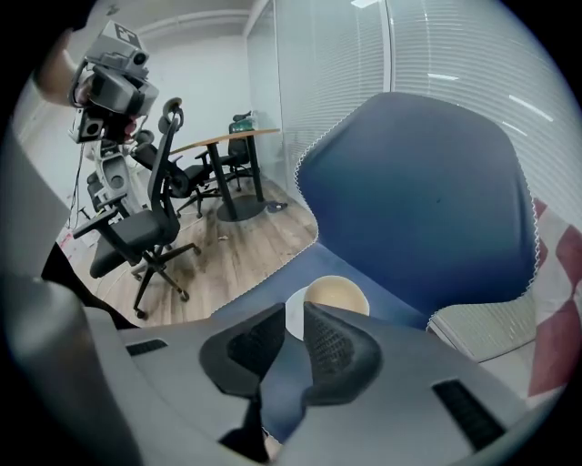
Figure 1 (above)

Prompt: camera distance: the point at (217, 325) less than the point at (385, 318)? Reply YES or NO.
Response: YES

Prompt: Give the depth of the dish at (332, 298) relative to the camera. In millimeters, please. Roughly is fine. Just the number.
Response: 282

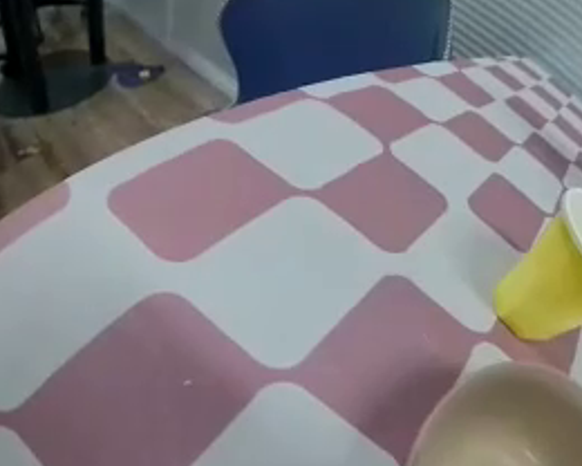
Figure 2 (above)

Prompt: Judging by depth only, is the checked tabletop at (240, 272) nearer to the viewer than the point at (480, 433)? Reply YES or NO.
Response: NO

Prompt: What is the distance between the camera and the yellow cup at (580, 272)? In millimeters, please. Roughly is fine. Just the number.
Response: 116

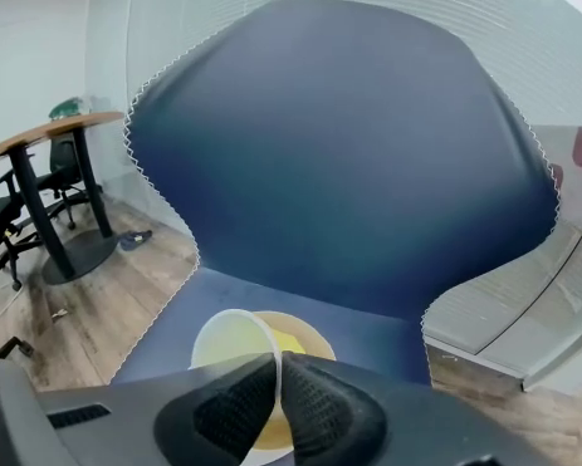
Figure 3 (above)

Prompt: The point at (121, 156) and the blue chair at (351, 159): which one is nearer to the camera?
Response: blue chair at (351, 159)

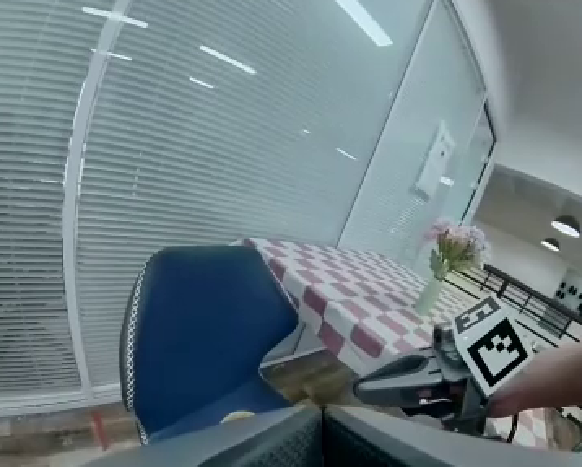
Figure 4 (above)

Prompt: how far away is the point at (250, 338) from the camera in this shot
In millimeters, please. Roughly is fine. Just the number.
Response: 583

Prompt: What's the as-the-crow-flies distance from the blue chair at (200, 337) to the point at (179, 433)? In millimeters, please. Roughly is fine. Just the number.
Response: 248

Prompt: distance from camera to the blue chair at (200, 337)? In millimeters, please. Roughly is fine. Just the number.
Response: 465

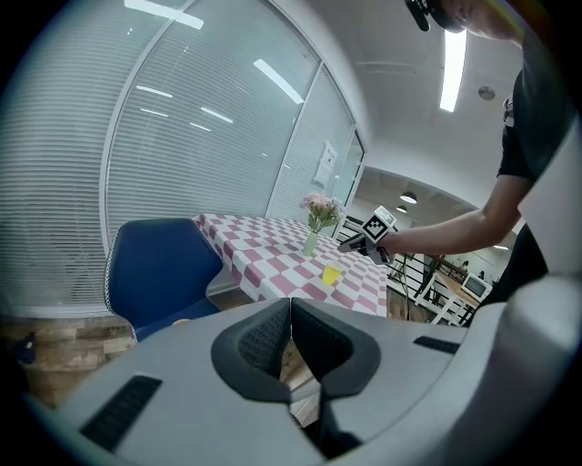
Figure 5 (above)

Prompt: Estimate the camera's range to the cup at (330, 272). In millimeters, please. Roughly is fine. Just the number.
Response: 498

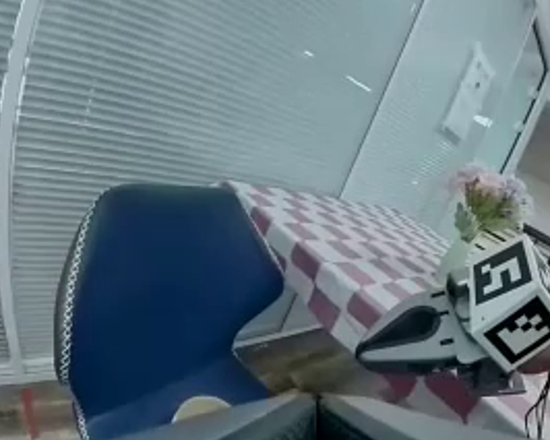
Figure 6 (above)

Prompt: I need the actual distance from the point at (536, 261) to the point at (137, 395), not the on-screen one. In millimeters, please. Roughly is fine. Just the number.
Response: 657

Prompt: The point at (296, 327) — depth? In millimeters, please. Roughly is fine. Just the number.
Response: 1551

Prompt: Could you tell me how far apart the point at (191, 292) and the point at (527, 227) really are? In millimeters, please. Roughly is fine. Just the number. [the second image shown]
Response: 259

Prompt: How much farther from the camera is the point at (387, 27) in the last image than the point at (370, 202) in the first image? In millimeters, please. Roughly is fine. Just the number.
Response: 780

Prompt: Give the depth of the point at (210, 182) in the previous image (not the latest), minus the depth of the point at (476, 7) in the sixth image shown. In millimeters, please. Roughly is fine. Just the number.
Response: -458

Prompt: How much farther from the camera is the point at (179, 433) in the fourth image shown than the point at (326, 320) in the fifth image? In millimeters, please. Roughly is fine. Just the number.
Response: 353

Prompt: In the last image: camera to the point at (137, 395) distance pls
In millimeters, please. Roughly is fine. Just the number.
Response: 530

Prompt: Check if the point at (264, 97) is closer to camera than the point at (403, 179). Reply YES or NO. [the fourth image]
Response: YES

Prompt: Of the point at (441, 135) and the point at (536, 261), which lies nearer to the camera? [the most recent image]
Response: point at (536, 261)

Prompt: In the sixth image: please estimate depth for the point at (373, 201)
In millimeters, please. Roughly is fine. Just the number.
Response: 1435

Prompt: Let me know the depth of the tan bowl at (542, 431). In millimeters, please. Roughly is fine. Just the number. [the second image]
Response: 102

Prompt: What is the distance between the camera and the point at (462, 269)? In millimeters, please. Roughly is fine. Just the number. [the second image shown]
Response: 200

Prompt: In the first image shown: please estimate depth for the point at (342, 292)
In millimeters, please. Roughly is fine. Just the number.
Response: 279

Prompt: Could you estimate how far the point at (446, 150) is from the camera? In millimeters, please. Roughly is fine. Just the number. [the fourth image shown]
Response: 1626

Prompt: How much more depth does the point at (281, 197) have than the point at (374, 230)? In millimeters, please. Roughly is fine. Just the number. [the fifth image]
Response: 927

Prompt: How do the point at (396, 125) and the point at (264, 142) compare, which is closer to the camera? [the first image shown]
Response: point at (396, 125)

